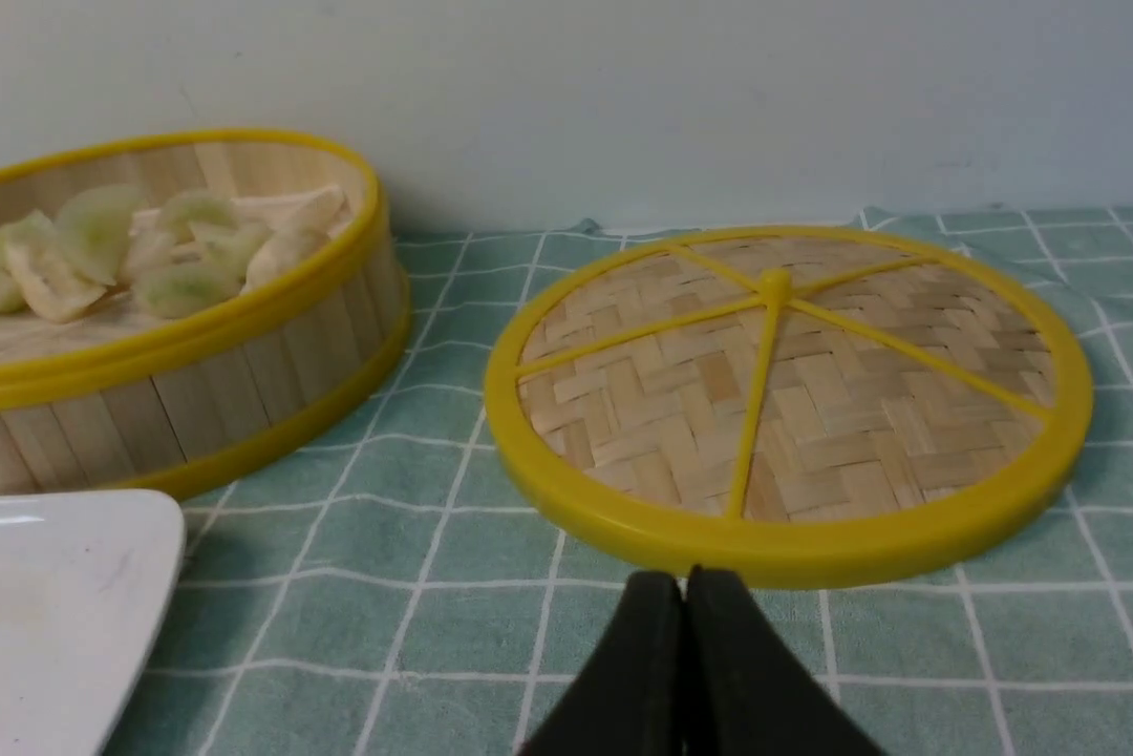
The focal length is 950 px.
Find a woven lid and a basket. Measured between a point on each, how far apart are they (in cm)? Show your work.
Woven lid: at (778, 376), depth ≈ 37.7 cm
Basket: at (163, 405), depth ≈ 36.9 cm
Gap in the image plane ≈ 23.9 cm
Depth gap = 37.7 - 36.9 = 0.8 cm
Distance = √(gap in the image plane² + depth gap²) = √(23.9² + 0.8²) = 23.9 cm
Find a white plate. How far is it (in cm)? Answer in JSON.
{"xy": [69, 554], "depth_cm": 35.1}
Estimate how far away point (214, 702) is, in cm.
30.2
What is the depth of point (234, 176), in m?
0.557
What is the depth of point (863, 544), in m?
0.321
